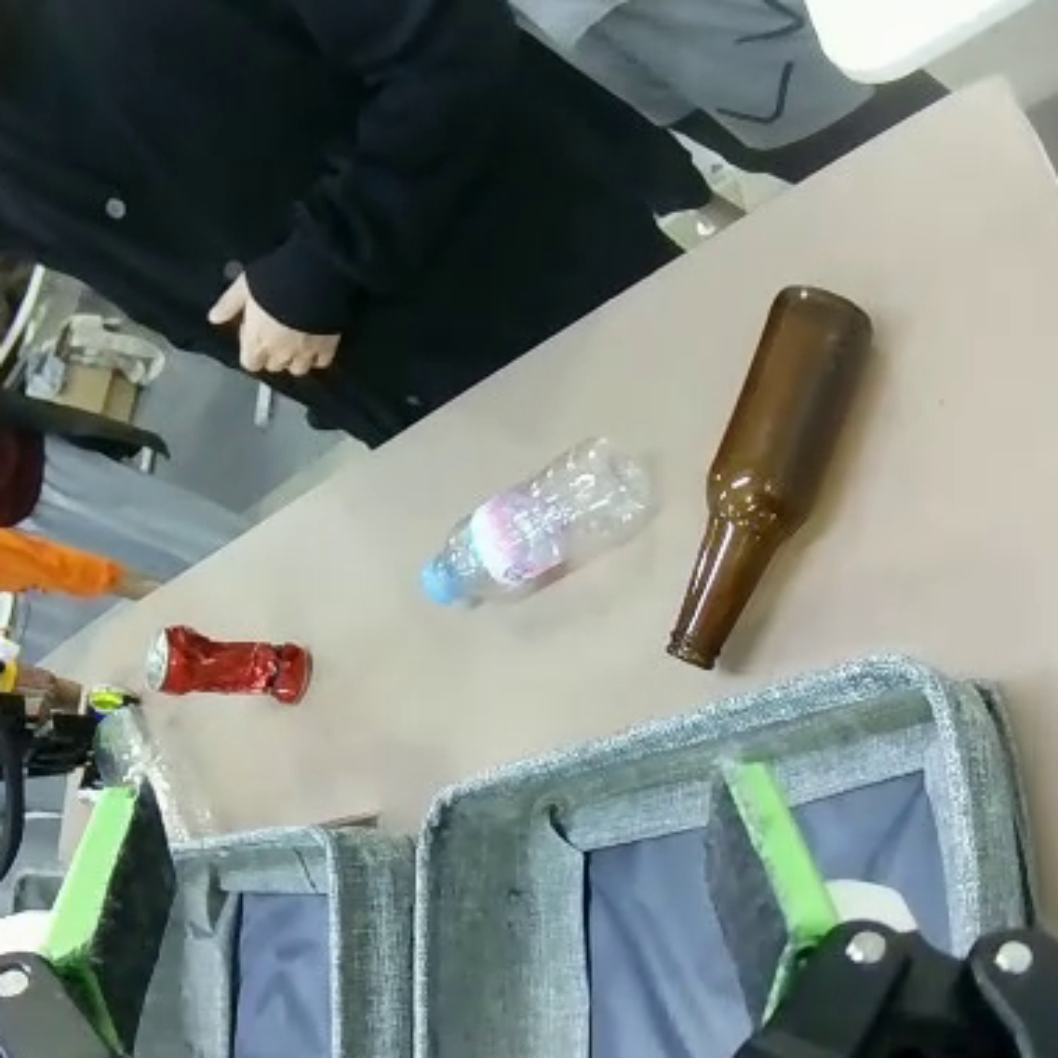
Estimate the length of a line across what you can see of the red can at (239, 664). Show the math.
Real span ≈ 13.3 cm
Edge pixels: (149, 658), (310, 669)
Apparent span = √((310 − 149)² + (669 − 658)²) = 161 px
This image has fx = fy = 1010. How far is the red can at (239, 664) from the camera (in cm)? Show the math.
Depth = focal length × real span ÷ apparent span = 1010 × 13.3 ÷ 161 = 83.4 cm
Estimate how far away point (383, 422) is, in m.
0.924
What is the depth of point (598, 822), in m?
0.520
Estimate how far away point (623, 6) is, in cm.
87.0
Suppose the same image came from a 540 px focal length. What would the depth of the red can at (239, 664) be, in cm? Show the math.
Depth = focal length × real span ÷ apparent span = 540 × 13.3 ÷ 161 = 44.6 cm
